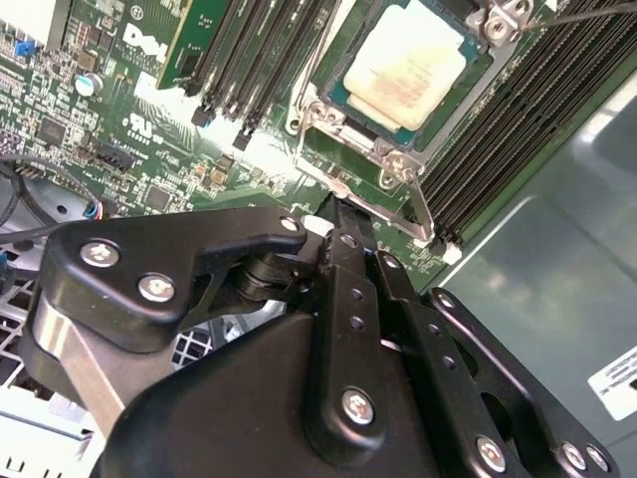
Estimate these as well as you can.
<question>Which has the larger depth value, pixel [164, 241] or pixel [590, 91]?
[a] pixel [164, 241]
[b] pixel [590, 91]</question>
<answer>b</answer>
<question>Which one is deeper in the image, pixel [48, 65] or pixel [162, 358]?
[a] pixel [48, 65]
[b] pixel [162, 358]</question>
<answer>a</answer>
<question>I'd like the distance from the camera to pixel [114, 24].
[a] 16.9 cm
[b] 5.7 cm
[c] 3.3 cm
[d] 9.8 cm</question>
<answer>a</answer>
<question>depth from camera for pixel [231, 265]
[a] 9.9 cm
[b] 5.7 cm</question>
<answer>a</answer>
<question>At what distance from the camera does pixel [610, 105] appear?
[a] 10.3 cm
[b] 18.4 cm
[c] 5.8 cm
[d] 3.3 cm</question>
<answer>b</answer>
